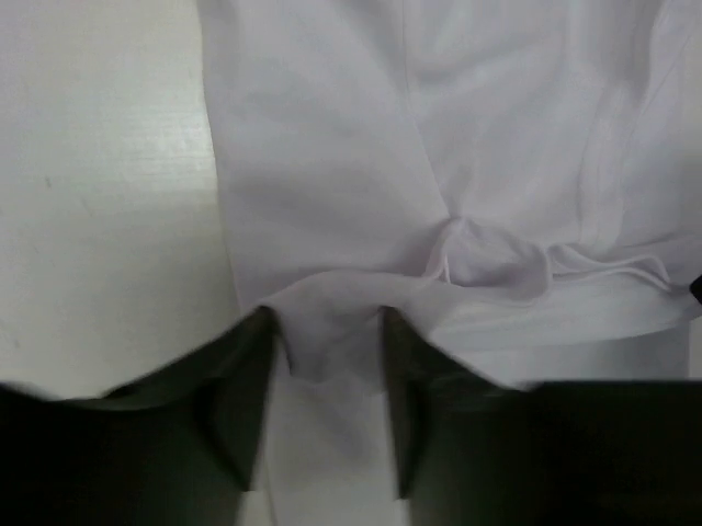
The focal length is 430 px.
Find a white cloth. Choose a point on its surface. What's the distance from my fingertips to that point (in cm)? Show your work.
Where the fingertips would meet: pixel (327, 315), depth ≈ 14.9 cm
White cloth: pixel (462, 163), depth ≈ 17.8 cm
Ahead = object depth - fingertip depth = 17.8 - 14.9 = 2.9 cm
Right of the fingertips ≈ 5.5 cm
Down from the fingertips ≈ -6.0 cm
Total distance = √(ahead² + right² + down²) = √(2.9² + 5.5² + (-6.0)²) = 8.6 cm
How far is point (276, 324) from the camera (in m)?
0.160
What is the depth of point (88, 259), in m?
0.175
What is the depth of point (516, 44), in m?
0.174
